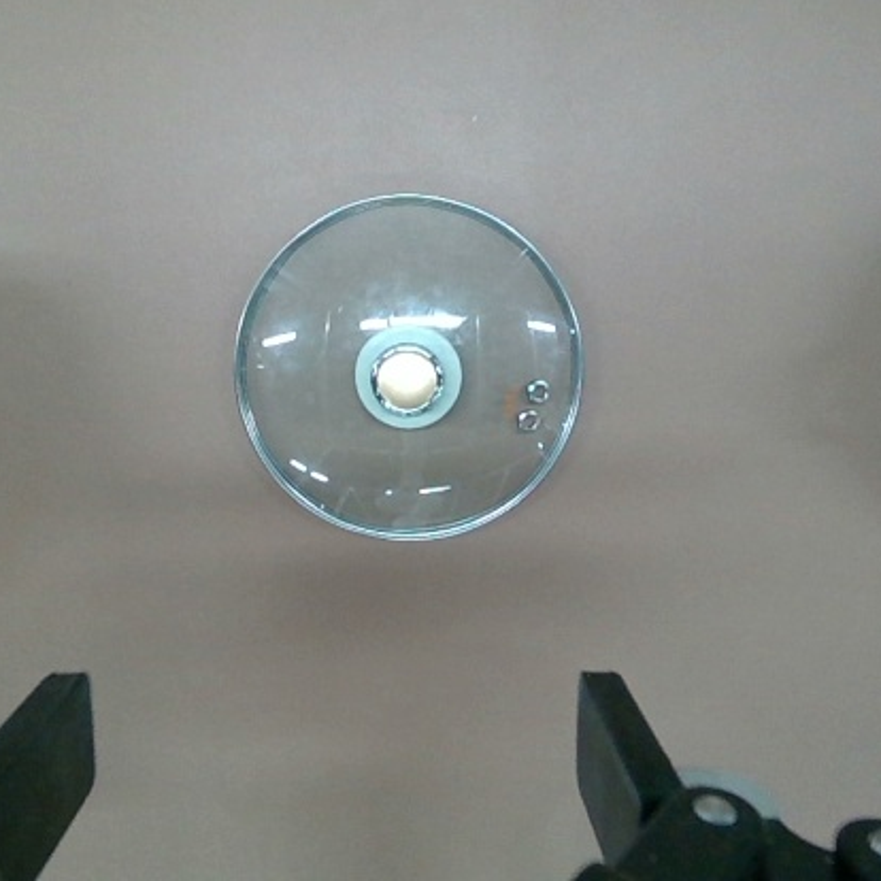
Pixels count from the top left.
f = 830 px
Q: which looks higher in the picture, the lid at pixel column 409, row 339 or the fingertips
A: The lid at pixel column 409, row 339.
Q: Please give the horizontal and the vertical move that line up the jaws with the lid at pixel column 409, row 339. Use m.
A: Right: 0.023 m, then up: 0.055 m.
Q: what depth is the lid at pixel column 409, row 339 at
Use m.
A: 0.540 m.
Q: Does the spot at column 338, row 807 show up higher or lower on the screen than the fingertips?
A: Lower.
